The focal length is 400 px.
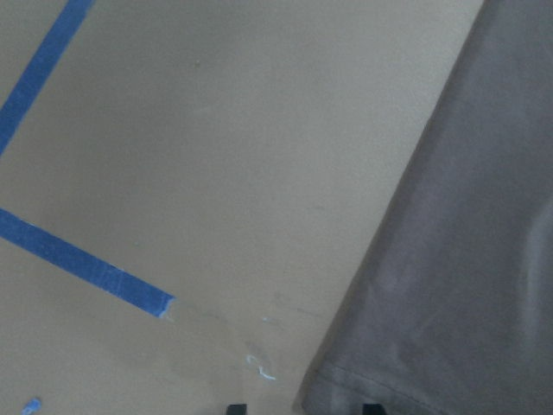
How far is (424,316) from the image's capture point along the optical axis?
0.167m

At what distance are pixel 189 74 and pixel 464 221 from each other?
0.134 m

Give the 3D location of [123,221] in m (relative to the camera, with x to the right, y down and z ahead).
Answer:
(-0.063, 0.005, 0.166)

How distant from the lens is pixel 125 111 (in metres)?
0.170

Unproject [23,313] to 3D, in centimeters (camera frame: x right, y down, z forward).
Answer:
(-10.2, 4.2, 16.1)

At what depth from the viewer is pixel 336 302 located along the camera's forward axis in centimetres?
16.7

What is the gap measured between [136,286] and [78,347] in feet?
0.107

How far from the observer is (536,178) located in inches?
6.88

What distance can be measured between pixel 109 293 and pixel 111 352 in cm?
2.3

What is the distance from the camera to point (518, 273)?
0.559ft

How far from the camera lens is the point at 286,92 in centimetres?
17.4

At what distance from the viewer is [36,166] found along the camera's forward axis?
0.167m

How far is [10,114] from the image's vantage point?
0.168m

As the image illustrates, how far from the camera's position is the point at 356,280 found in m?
0.168

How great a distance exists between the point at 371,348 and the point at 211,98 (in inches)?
4.90

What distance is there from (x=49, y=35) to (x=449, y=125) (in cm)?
17.7

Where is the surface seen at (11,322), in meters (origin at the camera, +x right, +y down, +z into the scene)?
(-0.106, 0.045, 0.161)

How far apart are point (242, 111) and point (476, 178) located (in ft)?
0.345
